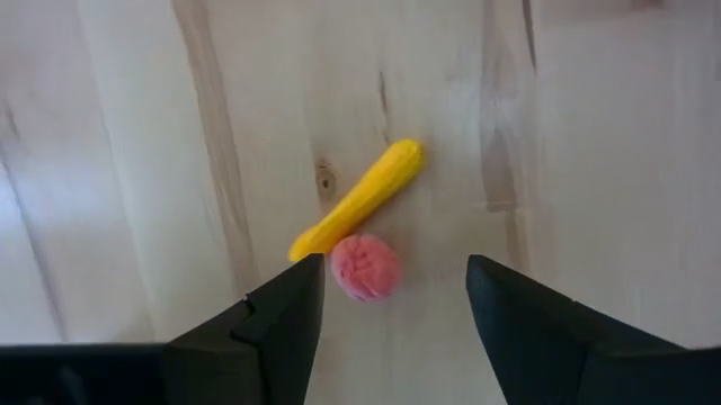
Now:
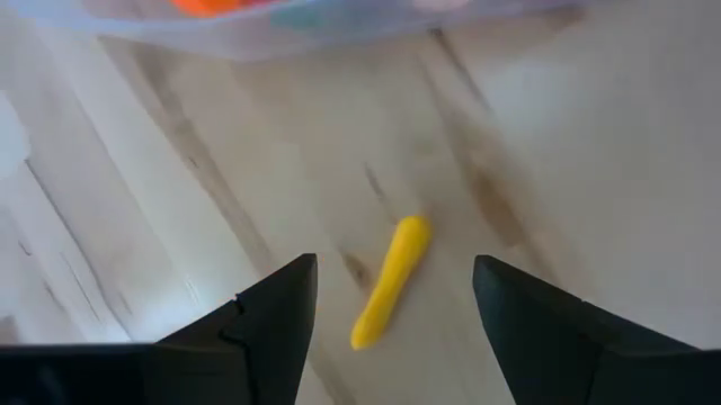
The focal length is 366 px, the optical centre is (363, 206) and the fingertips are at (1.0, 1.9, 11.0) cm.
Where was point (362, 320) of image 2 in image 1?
[309, 234]
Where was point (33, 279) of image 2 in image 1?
out of view
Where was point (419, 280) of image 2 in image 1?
[390, 209]
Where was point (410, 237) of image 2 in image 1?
[396, 166]
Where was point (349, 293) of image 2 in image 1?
[308, 203]
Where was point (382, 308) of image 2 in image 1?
[336, 231]
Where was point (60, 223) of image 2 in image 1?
out of view
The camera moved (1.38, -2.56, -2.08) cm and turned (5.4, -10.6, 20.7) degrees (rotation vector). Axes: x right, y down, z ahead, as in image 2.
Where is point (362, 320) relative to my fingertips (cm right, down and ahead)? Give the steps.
Same point in image 1: (309, 234)
Lens distortion: small
Without the rotation = (309, 234) rotated by (-5.4, 10.6, -20.7) degrees = (395, 273)
Disparity in y = 273 - 320 = -47 px
Pixels from centre = 273 - 206 = 67 px
Depth = (focal length * move down - pixels from centre * move ahead) / disparity = (366 * (-2.56) - 67 * (-2.08)) / (-47) = (-936.96 - (-139.36)) / (-47) = -797.6 / (-47) = 17.0 cm
Right of the camera = (x - centre x) * depth / focal length = (362 - 363) * 17.0 / 366 = 0.0 cm
Down from the camera = (y - centre y) * depth / focal length = (320 - 206) * 17.0 / 366 = 5.3 cm
From the fingertips = (right, down, depth) - fingertips = (0.0, 5.3, 17.0) - (1.0, 1.9, 11.0) = (-1.0, 3.4, 6.0) cm
Between the fingers? no
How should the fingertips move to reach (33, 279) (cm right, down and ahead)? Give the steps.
Same point in image 1: out of view, so can't triangulate
Depth ~ 22.7 cm
Right of the camera ~ -20.8 cm
Down from the camera ~ 4.6 cm
From the fingertips = (right, down, depth) - fingertips = (-20.8, 4.6, 22.7) - (1.0, 1.9, 11.0) = (-21.8, 2.7, 11.7) cm
Between the fingers? no
